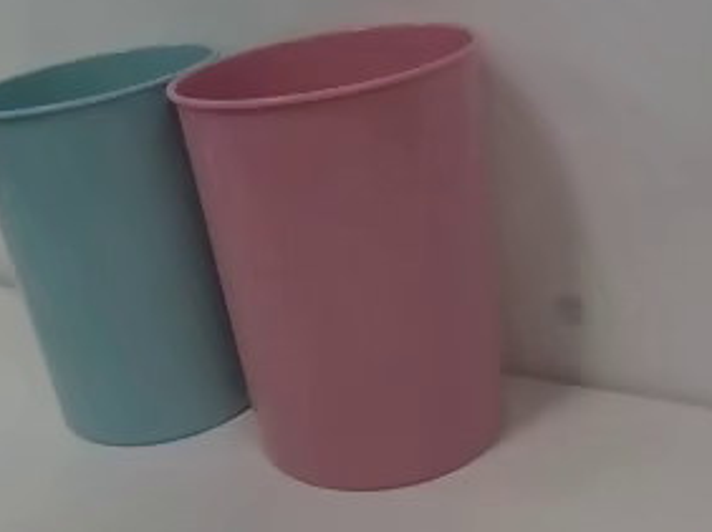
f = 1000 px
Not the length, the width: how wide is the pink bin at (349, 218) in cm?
14.6 cm
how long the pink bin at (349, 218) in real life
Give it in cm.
26.3 cm
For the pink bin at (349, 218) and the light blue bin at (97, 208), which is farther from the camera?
The light blue bin
